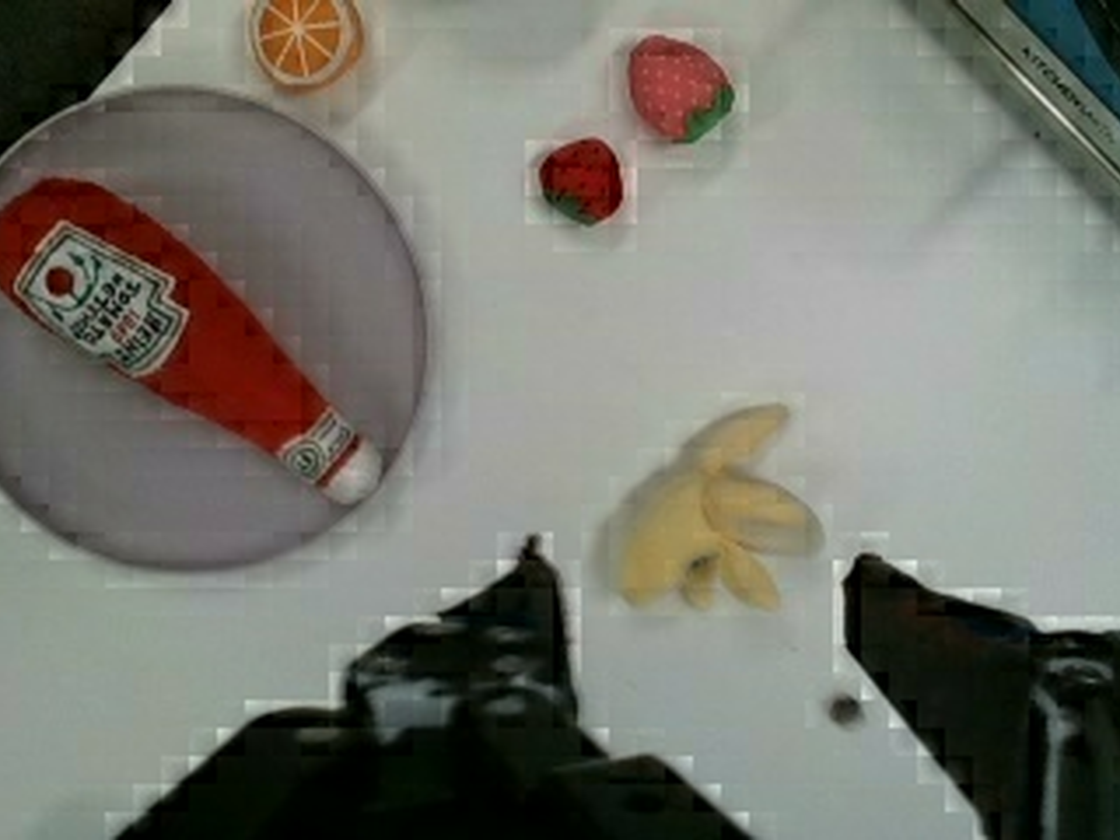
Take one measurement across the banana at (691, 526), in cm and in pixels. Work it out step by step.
True size ≈ 10.6 cm
Endpoints: (599, 551), (795, 498)
Size in pixels = √((795 − 599)² + (551 − 498)²) = 203 px
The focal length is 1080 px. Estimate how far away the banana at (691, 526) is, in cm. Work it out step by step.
Depth = focal length × true size ÷ size in pixels = 1080 × 10.6 ÷ 203 = 56.4 cm
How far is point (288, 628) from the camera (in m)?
0.564
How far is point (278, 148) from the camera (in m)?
0.555
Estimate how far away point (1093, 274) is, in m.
0.572
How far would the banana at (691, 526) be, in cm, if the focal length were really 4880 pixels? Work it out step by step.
Depth = focal length × true size ÷ size in pixels = 4880 × 10.6 ÷ 203 = 254.8 cm
